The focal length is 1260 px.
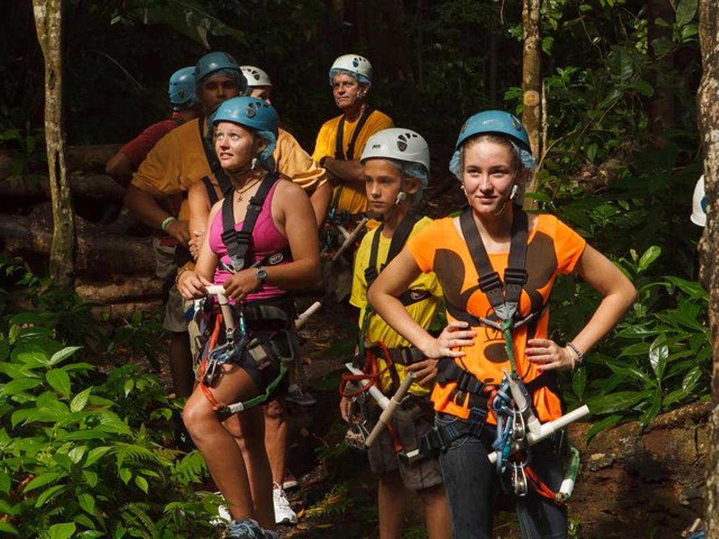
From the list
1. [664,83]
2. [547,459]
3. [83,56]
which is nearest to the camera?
[547,459]

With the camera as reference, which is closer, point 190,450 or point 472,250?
point 472,250

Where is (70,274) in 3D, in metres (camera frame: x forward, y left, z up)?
(7.81, 1.78, -0.03)

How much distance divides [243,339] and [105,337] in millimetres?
2581

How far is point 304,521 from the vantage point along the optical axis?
7.54 m

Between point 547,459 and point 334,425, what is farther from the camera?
point 334,425

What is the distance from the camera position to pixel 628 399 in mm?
7153

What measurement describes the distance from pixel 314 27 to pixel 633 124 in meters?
6.64

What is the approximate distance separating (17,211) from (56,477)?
6.81 meters

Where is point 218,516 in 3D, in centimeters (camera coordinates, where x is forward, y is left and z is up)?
(610, 68, -119)

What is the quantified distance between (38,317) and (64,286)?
1.81 ft

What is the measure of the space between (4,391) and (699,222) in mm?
3259

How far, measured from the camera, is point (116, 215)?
12.3 meters

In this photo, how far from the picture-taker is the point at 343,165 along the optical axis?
30.3 feet

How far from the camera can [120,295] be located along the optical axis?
11.9 meters

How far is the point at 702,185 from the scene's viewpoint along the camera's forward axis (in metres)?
4.71

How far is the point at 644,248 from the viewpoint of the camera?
846 cm

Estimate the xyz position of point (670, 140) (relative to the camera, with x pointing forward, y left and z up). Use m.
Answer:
(9.88, -2.44, 1.01)

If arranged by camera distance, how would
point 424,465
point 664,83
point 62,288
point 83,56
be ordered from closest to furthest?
point 424,465, point 62,288, point 664,83, point 83,56

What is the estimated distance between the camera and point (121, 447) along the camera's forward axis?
575 centimetres

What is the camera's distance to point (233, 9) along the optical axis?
1640 cm

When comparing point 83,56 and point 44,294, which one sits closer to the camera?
point 44,294

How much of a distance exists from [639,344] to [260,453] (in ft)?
8.17
